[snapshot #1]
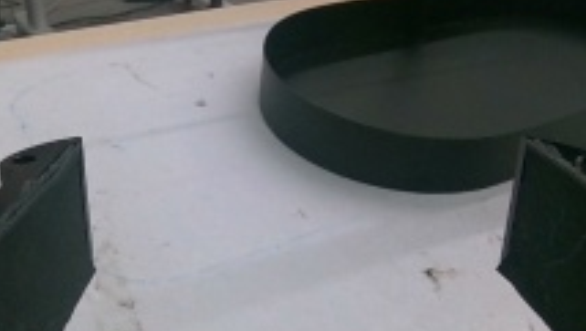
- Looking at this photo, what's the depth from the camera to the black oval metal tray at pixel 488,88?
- about 36.7 cm
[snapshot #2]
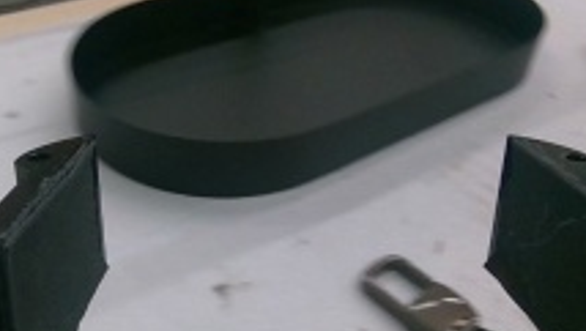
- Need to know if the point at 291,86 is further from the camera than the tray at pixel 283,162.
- yes
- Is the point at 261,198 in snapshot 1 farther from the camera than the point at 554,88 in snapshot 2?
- no
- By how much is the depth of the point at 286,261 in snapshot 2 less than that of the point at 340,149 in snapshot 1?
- 4.2 cm
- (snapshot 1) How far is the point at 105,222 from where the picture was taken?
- about 23.8 cm
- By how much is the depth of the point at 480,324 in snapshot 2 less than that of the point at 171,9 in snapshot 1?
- 184.8 cm
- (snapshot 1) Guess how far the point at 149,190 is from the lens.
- about 25.8 cm
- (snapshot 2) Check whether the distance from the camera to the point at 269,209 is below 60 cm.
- yes
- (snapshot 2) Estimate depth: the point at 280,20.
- about 39.9 cm
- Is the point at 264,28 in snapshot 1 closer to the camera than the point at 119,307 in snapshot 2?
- no
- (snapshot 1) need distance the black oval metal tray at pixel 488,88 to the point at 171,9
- about 185.0 cm
